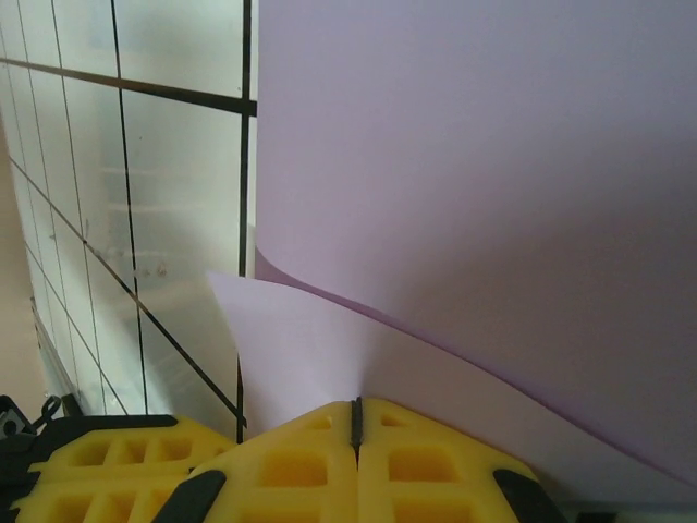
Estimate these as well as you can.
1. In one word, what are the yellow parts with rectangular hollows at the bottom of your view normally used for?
Gripping
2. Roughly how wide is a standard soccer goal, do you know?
A standard soccer goal is about 7.32 metres wide between the posts.
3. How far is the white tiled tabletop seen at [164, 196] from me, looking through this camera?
0.161 m
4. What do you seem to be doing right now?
I seem to be handling or folding a lilac sheet that looks like paper.
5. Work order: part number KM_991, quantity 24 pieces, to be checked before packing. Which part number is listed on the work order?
The part number listed is KM_991.
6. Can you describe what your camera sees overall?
A large, smooth lilac sheet that looks like paper fills most of the right side, with a flap or second layer curving along its lower edge. On the left is a shiny white tiled surface with dark lines between the tiles. Yellow gripper fingers with black parts show along the bottom.
